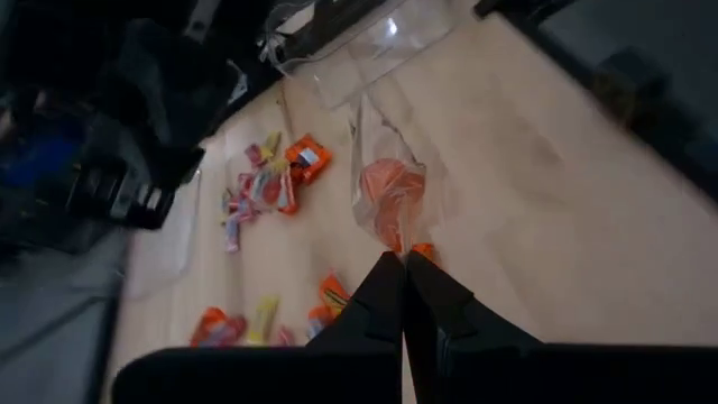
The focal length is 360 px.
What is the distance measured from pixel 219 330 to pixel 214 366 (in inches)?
17.64

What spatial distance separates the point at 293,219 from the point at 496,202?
0.847 feet

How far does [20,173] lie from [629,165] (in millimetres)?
3598

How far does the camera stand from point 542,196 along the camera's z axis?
32.6 cm

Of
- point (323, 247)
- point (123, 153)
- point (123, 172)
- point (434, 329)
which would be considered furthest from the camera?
point (323, 247)

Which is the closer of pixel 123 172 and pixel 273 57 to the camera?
pixel 123 172

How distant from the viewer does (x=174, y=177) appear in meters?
0.175

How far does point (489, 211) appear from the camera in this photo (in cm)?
34.5

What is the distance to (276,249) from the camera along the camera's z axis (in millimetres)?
471

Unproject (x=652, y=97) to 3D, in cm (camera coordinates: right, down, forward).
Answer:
(22.3, -8.3, 27.5)

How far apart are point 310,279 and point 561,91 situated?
0.334 m

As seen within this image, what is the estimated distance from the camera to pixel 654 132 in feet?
0.958

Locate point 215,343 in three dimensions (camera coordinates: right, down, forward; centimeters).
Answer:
(-17.3, 16.5, 43.0)

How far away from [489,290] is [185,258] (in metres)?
0.461

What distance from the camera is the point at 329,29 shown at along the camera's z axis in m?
0.625

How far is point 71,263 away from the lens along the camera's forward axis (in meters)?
2.701

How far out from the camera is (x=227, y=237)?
0.526m

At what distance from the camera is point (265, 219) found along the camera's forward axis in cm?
51.0

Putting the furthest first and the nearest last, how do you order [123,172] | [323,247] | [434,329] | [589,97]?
1. [323,247]
2. [589,97]
3. [123,172]
4. [434,329]

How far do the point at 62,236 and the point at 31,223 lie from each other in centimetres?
19.7

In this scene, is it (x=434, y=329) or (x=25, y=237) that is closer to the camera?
(x=434, y=329)

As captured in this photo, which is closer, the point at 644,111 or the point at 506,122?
the point at 644,111

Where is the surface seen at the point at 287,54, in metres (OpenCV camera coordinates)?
(-0.133, -0.272, 0.653)
